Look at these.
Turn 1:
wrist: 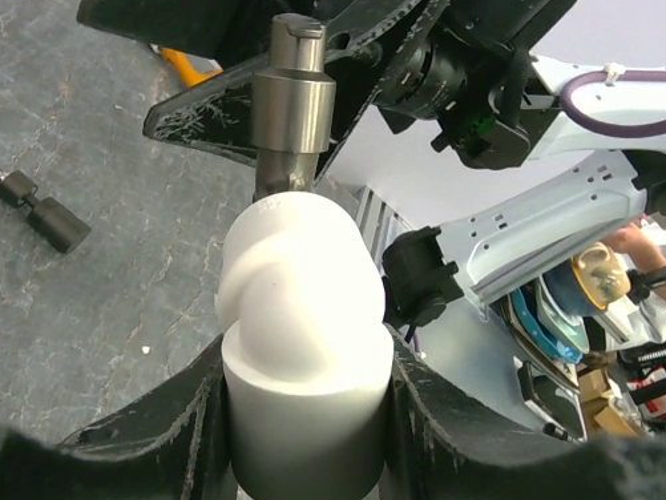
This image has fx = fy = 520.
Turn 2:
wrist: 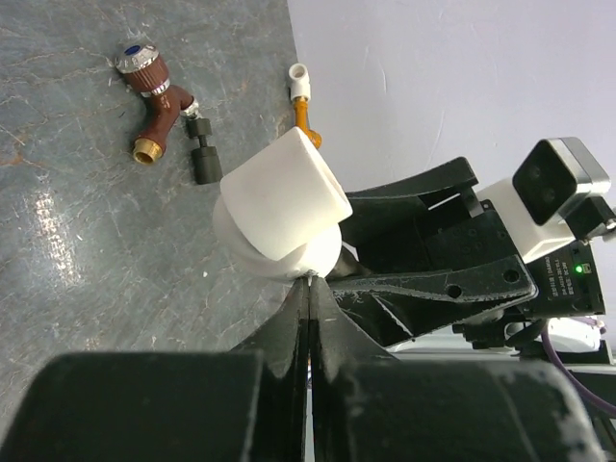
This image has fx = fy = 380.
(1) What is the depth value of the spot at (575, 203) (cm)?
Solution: 21.7
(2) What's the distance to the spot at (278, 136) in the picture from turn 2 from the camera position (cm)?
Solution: 64.9
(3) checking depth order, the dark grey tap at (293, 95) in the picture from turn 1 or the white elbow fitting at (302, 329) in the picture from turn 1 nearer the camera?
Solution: white elbow fitting
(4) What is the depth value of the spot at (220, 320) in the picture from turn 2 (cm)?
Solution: 44.2
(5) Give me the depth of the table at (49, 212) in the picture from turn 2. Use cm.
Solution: 26.4
